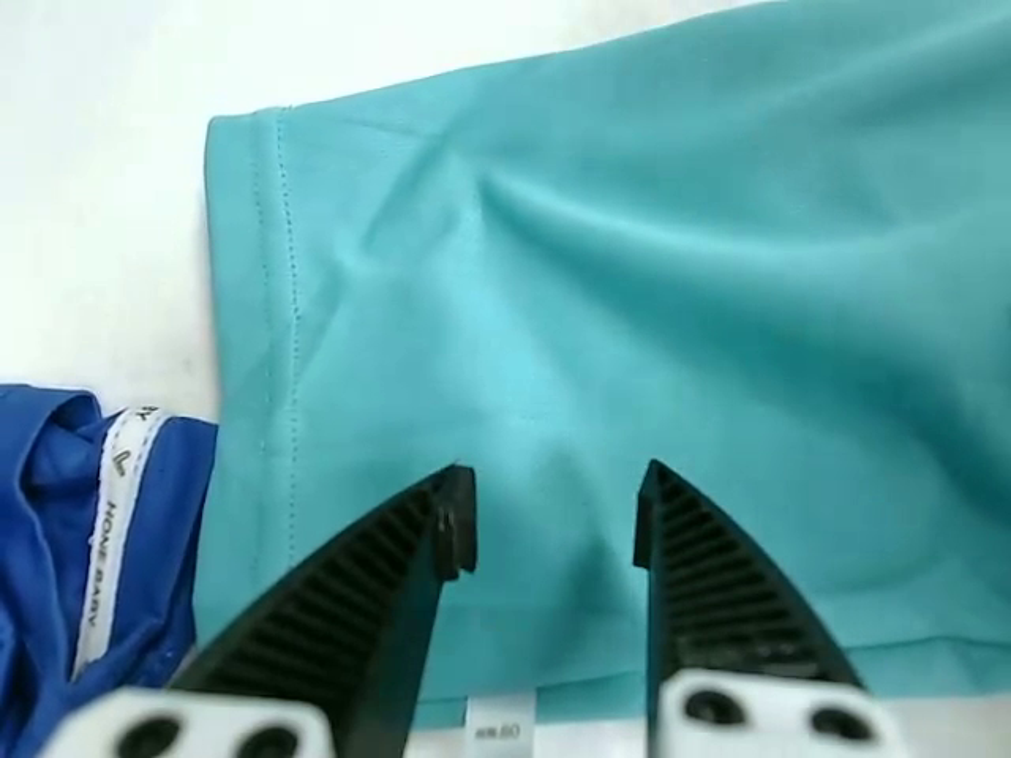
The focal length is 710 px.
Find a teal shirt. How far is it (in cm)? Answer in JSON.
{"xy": [665, 269], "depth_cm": 16.1}
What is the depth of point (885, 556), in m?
0.14
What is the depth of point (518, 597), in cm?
15.0
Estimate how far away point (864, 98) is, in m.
0.16
